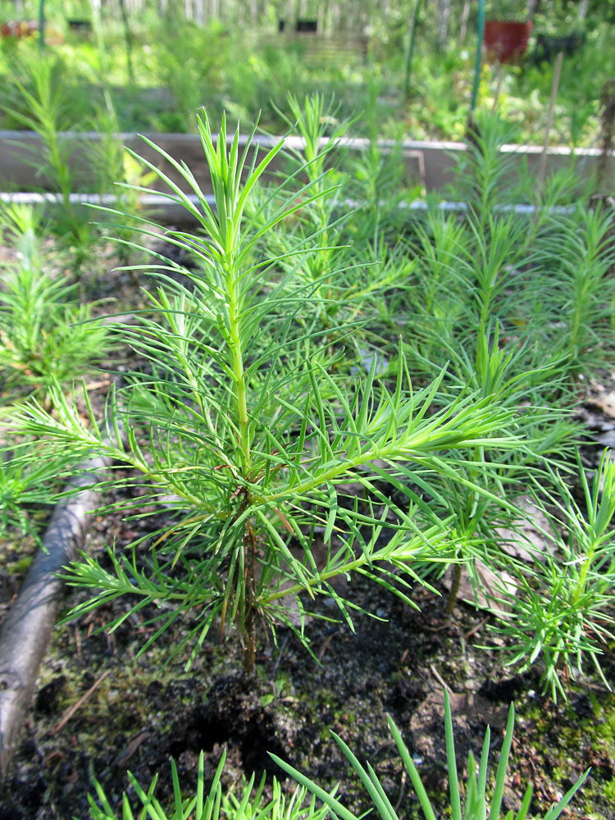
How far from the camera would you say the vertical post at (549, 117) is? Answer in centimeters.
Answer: About 154.9 centimeters.
